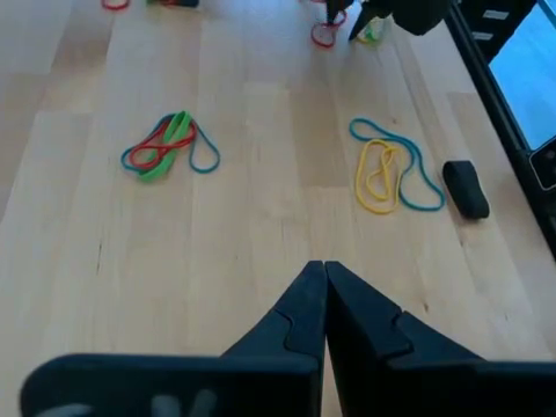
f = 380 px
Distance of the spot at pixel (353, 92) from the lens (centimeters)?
41.5 centimeters
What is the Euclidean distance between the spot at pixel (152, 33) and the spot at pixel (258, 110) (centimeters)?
15.6 centimeters
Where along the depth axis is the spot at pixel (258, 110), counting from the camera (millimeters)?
378 millimeters
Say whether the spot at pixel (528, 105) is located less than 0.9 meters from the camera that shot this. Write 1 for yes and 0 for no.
0
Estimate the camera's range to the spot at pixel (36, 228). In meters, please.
0.280 meters
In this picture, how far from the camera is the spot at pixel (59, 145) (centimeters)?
32.1 centimeters
